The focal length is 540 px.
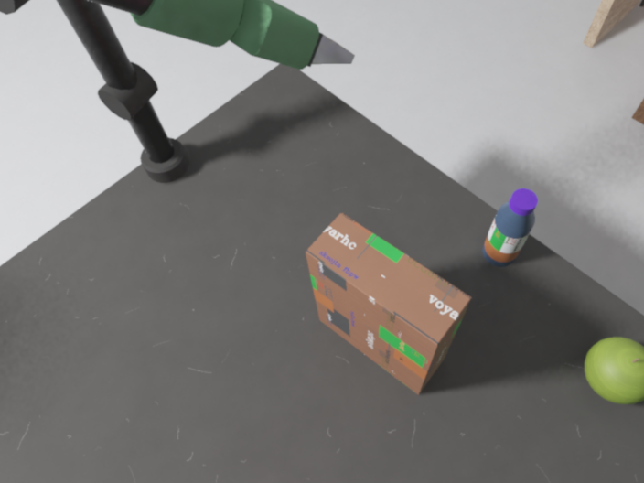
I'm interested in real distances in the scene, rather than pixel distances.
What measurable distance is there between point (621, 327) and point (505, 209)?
0.22m

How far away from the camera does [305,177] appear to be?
0.83 meters

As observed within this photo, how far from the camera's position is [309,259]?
1.808 feet

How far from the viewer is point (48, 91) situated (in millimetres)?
1822

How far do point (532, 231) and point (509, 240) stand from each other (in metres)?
0.85

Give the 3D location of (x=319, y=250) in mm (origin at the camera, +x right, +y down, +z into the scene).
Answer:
(-2, 9, 541)

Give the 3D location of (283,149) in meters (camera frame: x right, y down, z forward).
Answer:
(-0.062, -0.147, 0.857)

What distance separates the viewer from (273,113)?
2.934 ft

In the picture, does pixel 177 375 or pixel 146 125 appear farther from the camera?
pixel 146 125

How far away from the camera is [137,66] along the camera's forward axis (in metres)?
0.69

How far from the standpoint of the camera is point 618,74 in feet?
5.55

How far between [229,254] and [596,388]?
1.636 ft

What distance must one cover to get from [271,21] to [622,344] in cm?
53.2

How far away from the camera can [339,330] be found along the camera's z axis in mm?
687

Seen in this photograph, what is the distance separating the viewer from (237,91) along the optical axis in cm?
176.7
